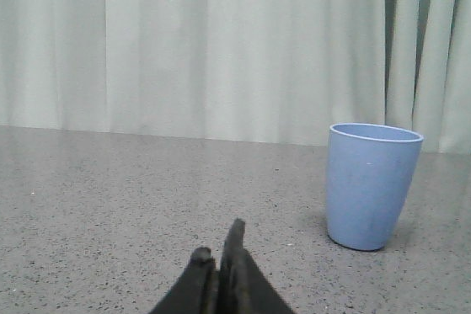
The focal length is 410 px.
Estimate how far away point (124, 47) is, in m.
0.730
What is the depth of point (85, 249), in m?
0.349
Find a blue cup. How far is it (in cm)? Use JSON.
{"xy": [370, 186], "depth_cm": 34.8}
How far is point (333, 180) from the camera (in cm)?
37.1
